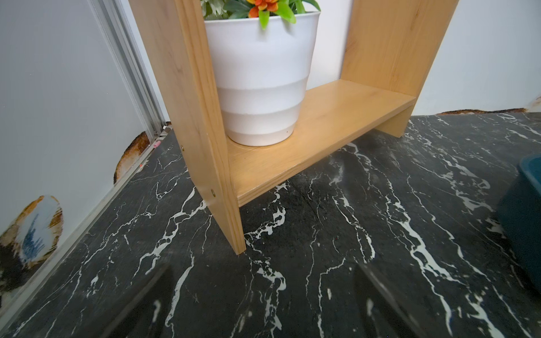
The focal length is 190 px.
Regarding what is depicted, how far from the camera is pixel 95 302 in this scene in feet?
0.58

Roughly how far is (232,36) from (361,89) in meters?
0.30

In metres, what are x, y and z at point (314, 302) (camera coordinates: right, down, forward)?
(0.039, 0.112, 0.173)

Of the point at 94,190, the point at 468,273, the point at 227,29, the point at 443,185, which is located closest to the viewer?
the point at 227,29

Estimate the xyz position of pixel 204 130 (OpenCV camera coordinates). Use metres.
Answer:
(-0.044, -0.024, 0.123)

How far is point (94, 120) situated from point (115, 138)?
50 millimetres

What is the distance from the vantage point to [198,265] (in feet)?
0.66

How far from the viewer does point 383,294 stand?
0.245ft

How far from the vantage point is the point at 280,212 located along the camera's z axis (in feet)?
0.82

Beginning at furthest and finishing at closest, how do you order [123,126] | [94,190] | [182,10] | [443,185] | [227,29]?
1. [123,126]
2. [94,190]
3. [443,185]
4. [227,29]
5. [182,10]

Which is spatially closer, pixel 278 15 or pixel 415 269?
pixel 278 15

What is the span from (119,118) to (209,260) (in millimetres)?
356

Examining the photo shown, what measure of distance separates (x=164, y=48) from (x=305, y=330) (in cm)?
22.8

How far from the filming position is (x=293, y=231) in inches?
8.96

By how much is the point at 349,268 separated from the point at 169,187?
10.25 inches

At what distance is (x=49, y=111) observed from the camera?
0.26 meters

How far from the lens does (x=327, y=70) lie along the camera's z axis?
1.367ft

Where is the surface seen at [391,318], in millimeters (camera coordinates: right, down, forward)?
(43, 50, 70)

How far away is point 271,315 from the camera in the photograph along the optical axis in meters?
0.17

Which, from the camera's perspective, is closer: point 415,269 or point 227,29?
point 227,29

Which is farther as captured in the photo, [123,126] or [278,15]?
[123,126]

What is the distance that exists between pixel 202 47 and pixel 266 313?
0.634 ft

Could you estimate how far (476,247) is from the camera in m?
0.21
